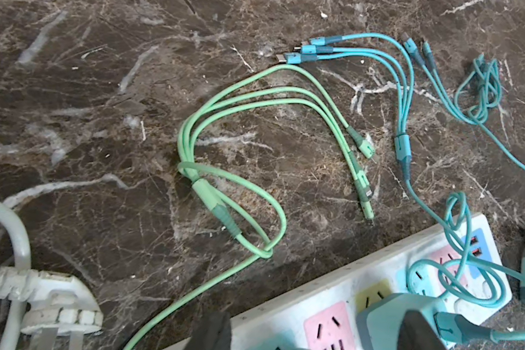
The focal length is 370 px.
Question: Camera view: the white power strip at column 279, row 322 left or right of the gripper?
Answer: Left.

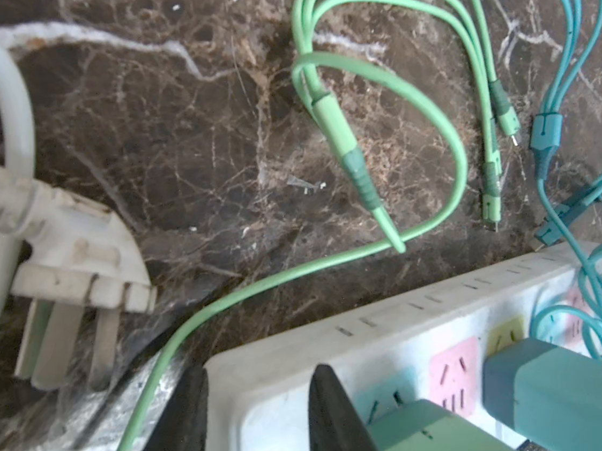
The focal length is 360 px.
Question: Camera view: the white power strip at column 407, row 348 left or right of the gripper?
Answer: Right.

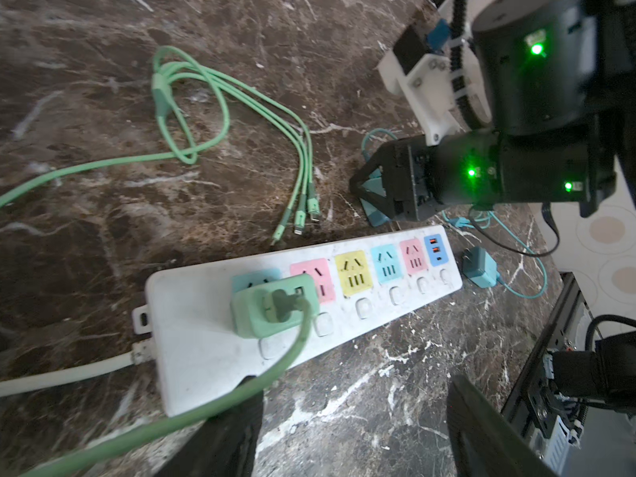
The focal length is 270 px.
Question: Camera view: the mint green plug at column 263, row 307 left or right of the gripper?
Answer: Left.

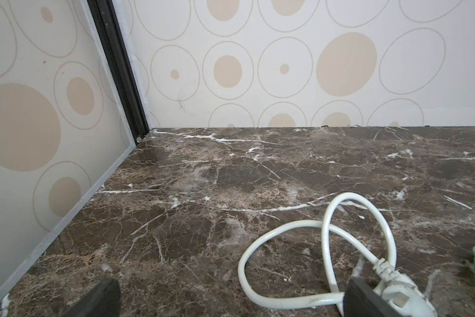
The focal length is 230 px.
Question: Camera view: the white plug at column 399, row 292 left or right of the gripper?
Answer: Right.

